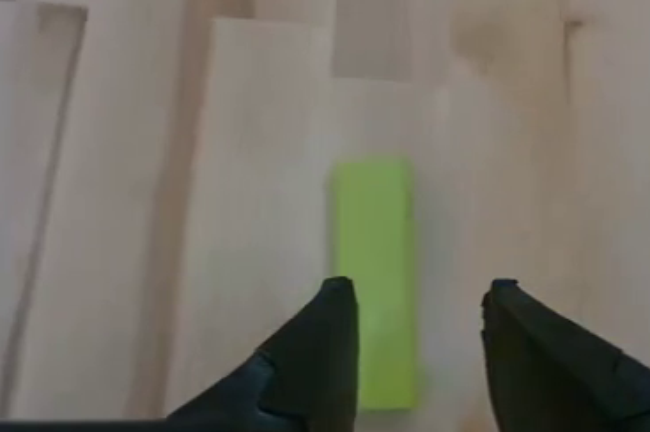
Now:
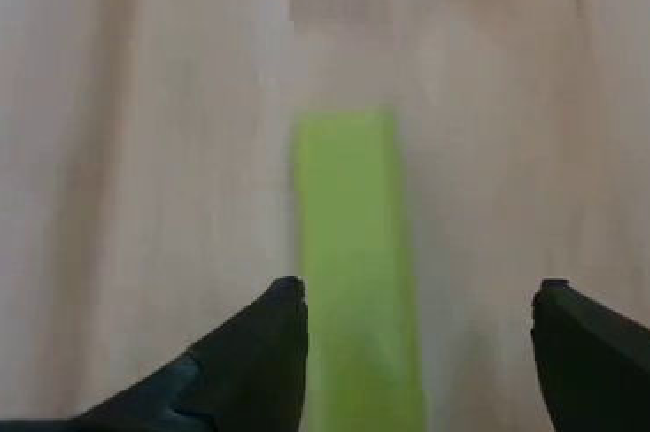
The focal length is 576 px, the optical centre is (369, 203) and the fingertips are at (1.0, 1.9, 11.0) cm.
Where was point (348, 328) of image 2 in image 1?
[367, 318]
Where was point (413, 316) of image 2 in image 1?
[415, 311]
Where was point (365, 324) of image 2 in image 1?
[380, 315]
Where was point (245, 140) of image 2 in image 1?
[294, 170]
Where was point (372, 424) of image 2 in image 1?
[378, 391]
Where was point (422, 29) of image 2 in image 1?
[438, 85]
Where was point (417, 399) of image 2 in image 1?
[412, 372]
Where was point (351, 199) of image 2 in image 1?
[376, 224]
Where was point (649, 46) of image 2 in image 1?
[619, 106]
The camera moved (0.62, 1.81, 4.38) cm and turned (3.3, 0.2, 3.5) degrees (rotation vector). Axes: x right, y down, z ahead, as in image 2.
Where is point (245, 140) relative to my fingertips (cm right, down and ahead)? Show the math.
Match in image 1: (294, 170)
Lens distortion: small
With the camera's turn undone = (294, 170) rotated by (-3.3, -0.2, -3.5) degrees = (291, 208)
Shift in y = 208 - 140 = 68 px
Pixels from centre = 208 - 203 = 5 px
Depth = (focal length · move down - pixels from centre · move ahead) / shift = (576 · 1.81 - 5 · 4.38) / 68 = (1042.56 - 21.9) / 68 = 1020.66 / 68 = 15.0 cm
Right of the camera = (x - centre x) · depth / focal length = (245 - 369) · 15.0 / 576 = -3.2 cm
Down from the camera = (y - centre y) · depth / focal length = (140 - 203) · 15.0 / 576 = -1.6 cm
Offset = (right, down, depth) - fingertips = (-3.2, -1.6, 15.0) - (1.0, 1.9, 11.0) = (-4.2, -3.5, 4.0) cm
If I closed now, would that point be between the fingertips? no
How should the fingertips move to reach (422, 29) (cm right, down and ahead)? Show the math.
Match in image 1: (438, 85)
Lens distortion: small
With the camera's turn undone = (438, 85) rotated by (-3.3, -0.2, -3.5) degrees = (429, 115)
Shift in y = 115 - 29 = 86 px
Pixels from centre = 115 - 203 = -88 px
Depth = (focal length · move down - pixels from centre · move ahead) / shift = (576 · 1.81 - (-88) · 4.38) / 86 = (1042.56 - (-385.44)) / 86 = 1428 / 86 = 16.6 cm
Right of the camera = (x - centre x) · depth / focal length = (422 - 369) · 16.6 / 576 = 1.5 cm
Down from the camera = (y - centre y) · depth / focal length = (29 - 203) · 16.6 / 576 = -5.0 cm
Offset = (right, down, depth) - fingertips = (1.5, -5.0, 16.6) - (1.0, 1.9, 11.0) = (0.5, -6.9, 5.6) cm
If I closed now, would that point be between the fingertips? no
